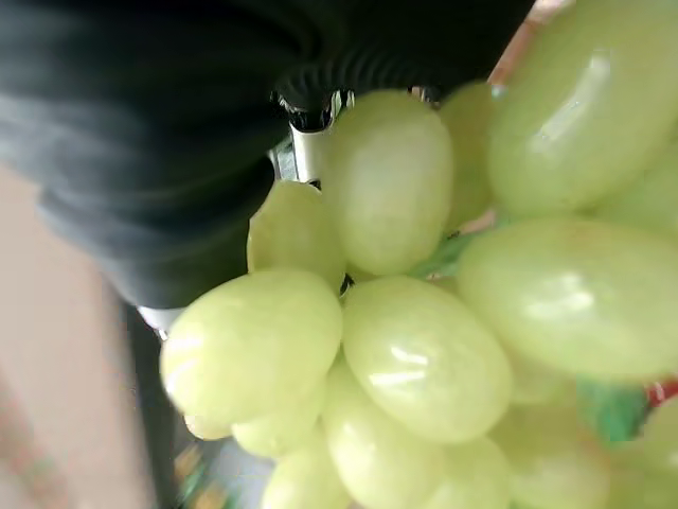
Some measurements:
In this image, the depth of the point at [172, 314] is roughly 3 inches.
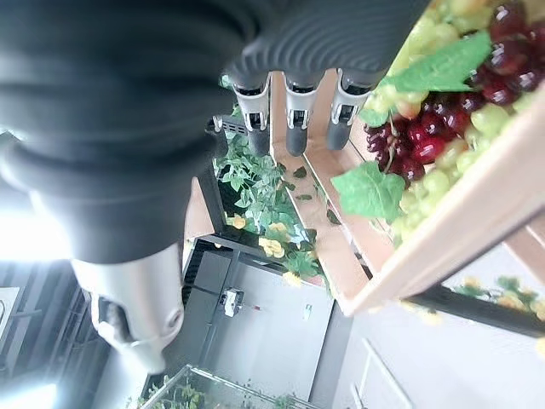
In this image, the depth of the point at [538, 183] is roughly 4 inches.
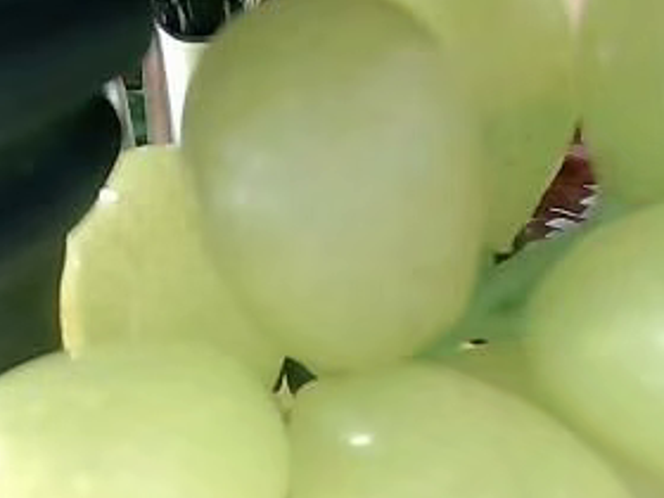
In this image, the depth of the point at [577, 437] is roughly 3 inches.
